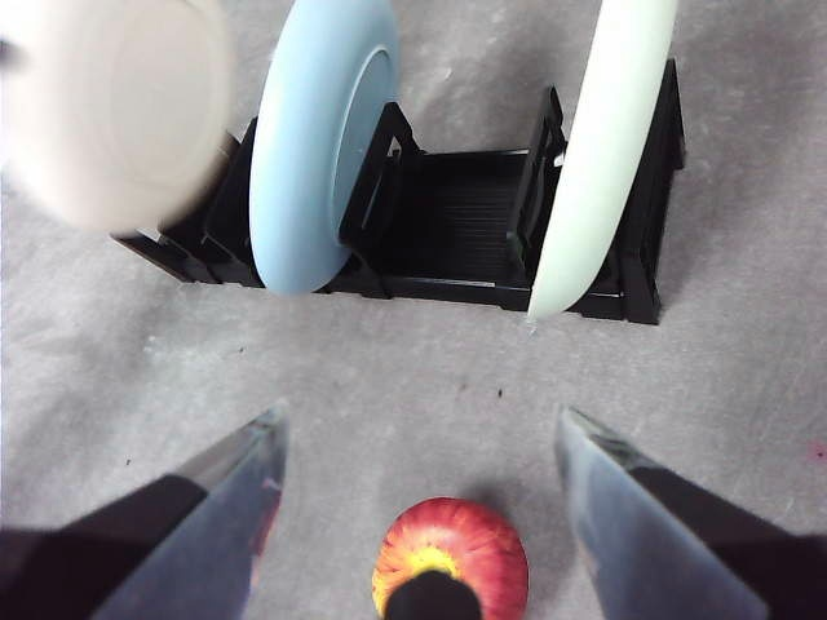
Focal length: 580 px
Could you tell me the side and height adjustment to line the gripper up with the apple at x=449, y=559?
a) 1cm to the right, then 13cm down
b) 1cm to the right, then 13cm up
a
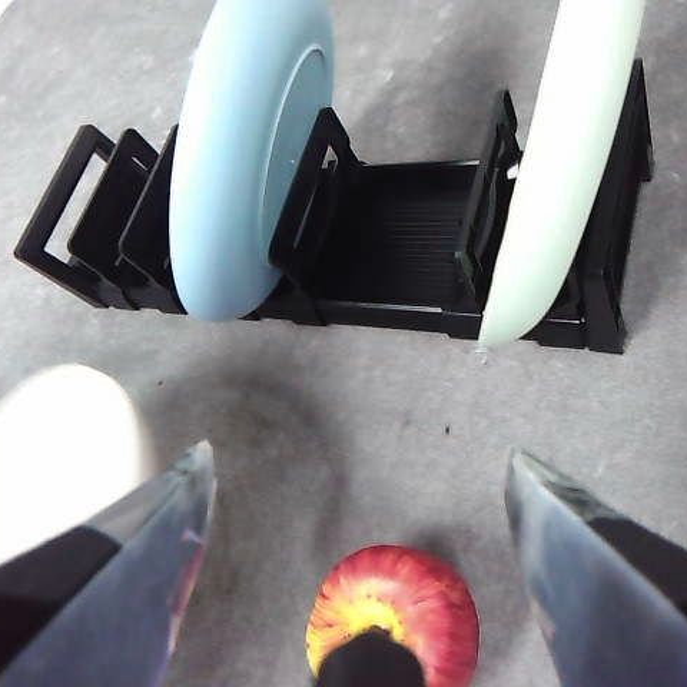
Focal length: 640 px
Could you tell me the side and height adjustment to line the gripper up with the apple?
a) 1cm to the right, then 12cm down
b) 1cm to the right, then 12cm up
a
